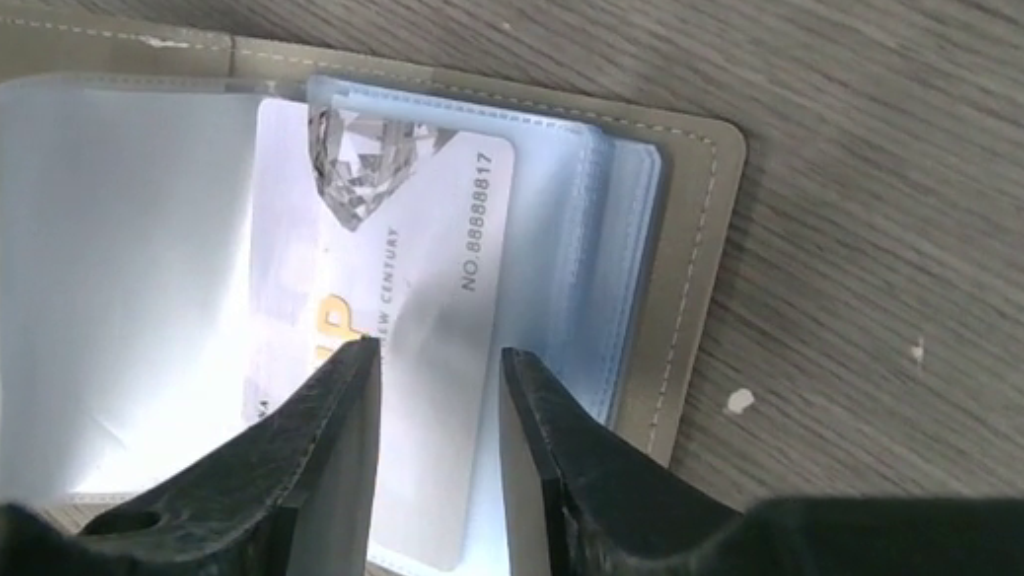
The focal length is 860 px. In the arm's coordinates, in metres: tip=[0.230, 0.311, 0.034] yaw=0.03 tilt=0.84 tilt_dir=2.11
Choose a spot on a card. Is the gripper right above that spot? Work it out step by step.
Card: at (377, 190)
Going straight down, the gripper lands at: (455, 351)
Gap right in the picture ≈ -0.015 m
Gap up in the picture ≈ 0.028 m
Picture right, in the arm's axes = (cos(yaw), sin(yaw)) = (cos(0.03), sin(0.03)) = (1.000, 0.030)
Picture up, in the arm's axes = (-sin(yaw), cos(yaw)) = (-0.030, 1.000)
Move = gap right × picture right + gap up × picture up = -0.015 × (1.000, 0.030) + 0.028 × (-0.030, 1.000) = (-0.016, 0.028) m
Target = tip + move = (0.230, 0.311) + (-0.016, 0.028) = (0.214, 0.339) m
Length of the move = √((-0.016)² + 0.028²) = 0.032 m
Lined up (within 0.02 m)? 0.032 ≥ 0.02, so no
